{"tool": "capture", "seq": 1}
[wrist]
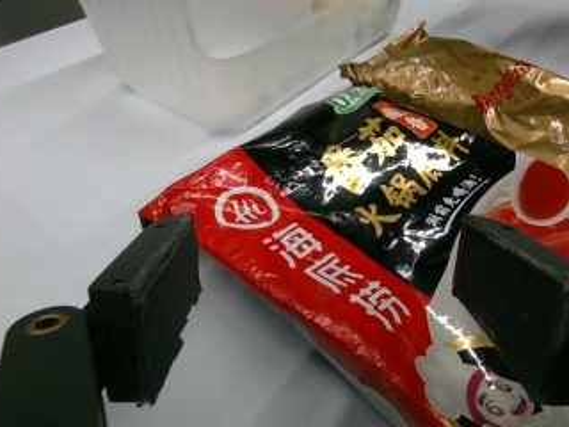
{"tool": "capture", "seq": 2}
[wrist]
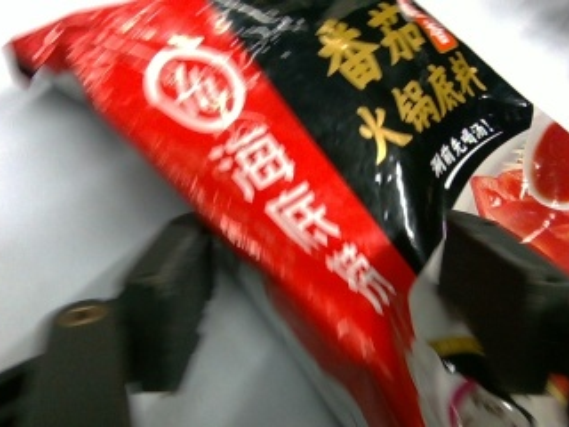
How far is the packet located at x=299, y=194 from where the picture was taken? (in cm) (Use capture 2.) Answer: The camera is 10.0 cm from the packet located at x=299, y=194.
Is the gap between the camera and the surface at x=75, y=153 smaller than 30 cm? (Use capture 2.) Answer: Yes.
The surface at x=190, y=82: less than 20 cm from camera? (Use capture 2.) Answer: Yes.
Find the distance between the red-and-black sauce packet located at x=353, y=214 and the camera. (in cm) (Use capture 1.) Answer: I'd estimate 16.6 cm.
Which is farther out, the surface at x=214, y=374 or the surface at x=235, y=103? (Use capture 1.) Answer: It would be the surface at x=235, y=103.
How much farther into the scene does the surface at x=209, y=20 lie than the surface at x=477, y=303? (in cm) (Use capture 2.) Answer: The surface at x=209, y=20 is 3.7 cm farther back.
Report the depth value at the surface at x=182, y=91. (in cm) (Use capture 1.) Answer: About 23.5 cm from the camera.
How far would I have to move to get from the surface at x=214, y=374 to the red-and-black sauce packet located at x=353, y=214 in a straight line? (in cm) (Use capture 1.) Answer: 8.4 cm or so.
